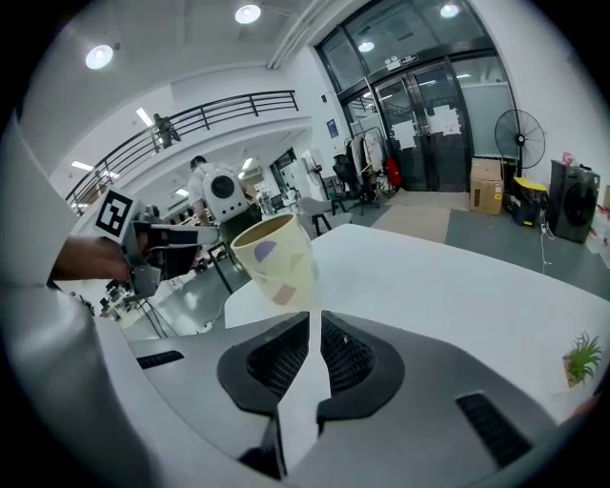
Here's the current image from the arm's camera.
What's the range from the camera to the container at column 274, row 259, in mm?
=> 293
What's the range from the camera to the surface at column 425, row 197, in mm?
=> 2287
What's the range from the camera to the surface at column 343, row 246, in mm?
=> 504
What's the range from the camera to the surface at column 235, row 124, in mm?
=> 2496
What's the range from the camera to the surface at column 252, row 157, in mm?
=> 4226
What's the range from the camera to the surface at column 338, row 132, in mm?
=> 3079
